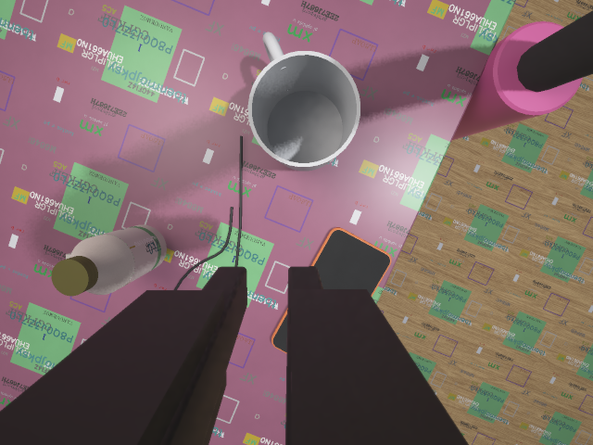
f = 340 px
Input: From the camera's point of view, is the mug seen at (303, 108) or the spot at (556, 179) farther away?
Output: The spot at (556, 179), I'd say.
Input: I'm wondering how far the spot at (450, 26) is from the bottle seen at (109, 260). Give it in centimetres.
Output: About 40.5 centimetres.
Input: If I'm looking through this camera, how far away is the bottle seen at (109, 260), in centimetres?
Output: Maybe 29.6 centimetres.
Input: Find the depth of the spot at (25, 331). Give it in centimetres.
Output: About 41.3 centimetres from the camera.
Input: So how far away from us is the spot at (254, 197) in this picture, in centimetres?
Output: Approximately 38.6 centimetres.
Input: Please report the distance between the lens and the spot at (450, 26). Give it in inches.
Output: Its depth is about 14.1 inches.
